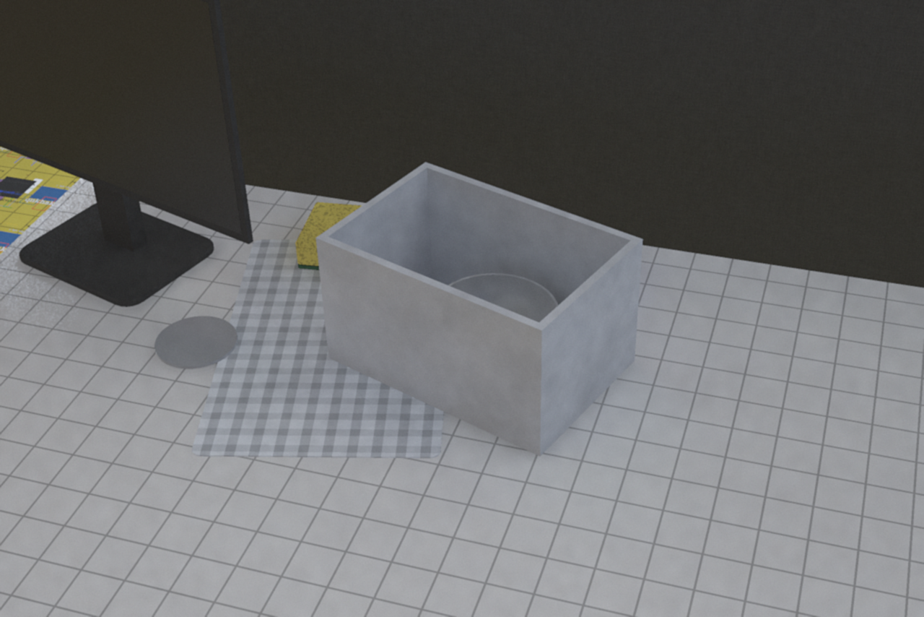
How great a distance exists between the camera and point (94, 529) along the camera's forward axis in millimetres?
1362

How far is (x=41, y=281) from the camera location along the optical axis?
1724 millimetres

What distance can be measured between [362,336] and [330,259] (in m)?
0.10

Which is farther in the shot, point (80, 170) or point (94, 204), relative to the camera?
point (94, 204)

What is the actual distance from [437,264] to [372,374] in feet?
0.65

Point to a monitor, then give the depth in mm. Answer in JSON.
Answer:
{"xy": [125, 134], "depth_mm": 1616}

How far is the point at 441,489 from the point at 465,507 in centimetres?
3.7

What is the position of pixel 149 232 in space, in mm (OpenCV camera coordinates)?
(-422, -103, 1794)

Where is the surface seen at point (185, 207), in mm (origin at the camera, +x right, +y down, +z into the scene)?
(-336, -123, 1621)

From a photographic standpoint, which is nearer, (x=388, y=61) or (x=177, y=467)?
(x=177, y=467)

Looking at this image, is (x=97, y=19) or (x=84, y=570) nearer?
(x=84, y=570)

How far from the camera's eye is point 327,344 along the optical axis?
156.5cm

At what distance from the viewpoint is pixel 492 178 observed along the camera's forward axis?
6.931ft

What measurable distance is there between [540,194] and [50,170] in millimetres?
1589

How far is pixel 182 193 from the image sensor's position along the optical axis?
1611mm

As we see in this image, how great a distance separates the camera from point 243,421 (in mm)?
1489

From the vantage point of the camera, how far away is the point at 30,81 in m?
1.67

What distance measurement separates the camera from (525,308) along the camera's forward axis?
1557mm
